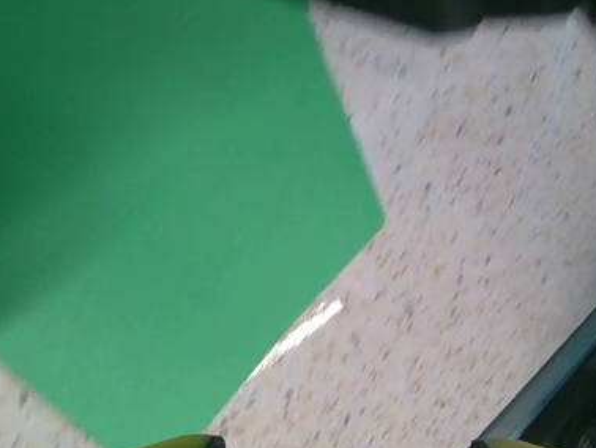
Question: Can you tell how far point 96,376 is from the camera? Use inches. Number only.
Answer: 5.1

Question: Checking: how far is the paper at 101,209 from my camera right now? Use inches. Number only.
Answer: 4.7

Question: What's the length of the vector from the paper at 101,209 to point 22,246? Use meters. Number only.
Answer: 0.016

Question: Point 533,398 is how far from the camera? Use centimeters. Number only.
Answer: 31.4

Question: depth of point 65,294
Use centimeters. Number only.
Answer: 12.0

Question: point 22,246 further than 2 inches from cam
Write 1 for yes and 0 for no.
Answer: 1

